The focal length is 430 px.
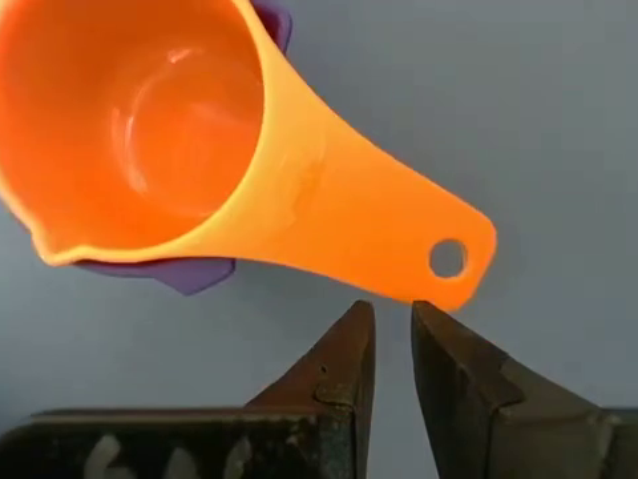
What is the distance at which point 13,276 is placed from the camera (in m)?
0.179

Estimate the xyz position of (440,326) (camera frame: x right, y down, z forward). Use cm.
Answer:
(2.5, 1.8, 8.6)

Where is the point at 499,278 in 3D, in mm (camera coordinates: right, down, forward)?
(63, 14, 145)

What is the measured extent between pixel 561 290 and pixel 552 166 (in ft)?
0.139

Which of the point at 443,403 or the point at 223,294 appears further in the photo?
the point at 223,294

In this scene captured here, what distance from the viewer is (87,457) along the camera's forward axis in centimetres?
3.8

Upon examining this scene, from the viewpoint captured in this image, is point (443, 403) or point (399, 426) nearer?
point (443, 403)

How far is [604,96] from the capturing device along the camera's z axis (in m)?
0.135

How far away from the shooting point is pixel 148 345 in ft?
0.563

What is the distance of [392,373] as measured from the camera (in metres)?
0.155

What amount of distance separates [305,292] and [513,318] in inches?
2.94

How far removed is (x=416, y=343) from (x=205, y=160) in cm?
8.4

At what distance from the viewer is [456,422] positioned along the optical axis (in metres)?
0.070

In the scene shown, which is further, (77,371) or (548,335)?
(77,371)

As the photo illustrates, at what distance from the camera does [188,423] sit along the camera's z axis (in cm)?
3.6

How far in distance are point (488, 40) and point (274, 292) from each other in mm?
115

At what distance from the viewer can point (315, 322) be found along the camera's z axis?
15.9cm
